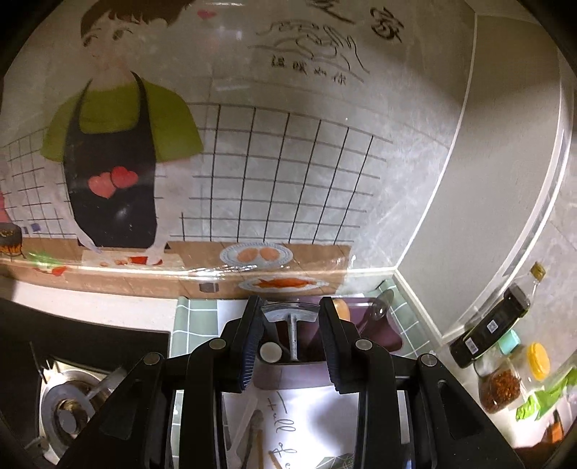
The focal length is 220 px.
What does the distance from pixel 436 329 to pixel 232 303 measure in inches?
15.27

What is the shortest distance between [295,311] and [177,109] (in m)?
0.242

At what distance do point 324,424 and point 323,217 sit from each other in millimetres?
311

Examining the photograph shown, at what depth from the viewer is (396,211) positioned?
14.38 inches

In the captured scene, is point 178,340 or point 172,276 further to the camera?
point 172,276

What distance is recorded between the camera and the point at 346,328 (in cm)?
9.0

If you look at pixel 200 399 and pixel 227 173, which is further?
pixel 227 173

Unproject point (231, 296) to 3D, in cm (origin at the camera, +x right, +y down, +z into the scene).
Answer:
(-10.2, 9.3, 37.4)

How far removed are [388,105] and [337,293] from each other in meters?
0.358

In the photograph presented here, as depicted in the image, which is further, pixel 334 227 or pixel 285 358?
pixel 334 227

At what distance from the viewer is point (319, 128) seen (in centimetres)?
24.9

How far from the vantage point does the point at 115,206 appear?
23.9cm

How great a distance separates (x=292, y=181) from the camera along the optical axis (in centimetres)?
28.9

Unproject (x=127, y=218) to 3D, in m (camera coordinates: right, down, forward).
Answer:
(-0.232, -0.037, 0.255)

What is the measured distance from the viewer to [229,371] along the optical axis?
6.8 centimetres

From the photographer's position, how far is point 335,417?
24.0 cm

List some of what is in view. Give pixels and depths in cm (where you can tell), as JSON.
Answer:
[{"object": "purple utensil holder", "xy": [289, 376], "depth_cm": 23.0}, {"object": "gas burner", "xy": [68, 407]}, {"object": "spice jar", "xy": [499, 388]}, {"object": "flat metal utensil", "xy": [293, 309], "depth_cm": 13.0}, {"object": "metal ladle", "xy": [379, 306], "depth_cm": 28.4}, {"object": "dark bottle", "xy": [489, 328]}]

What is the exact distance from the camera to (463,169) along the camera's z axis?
0.936 ft
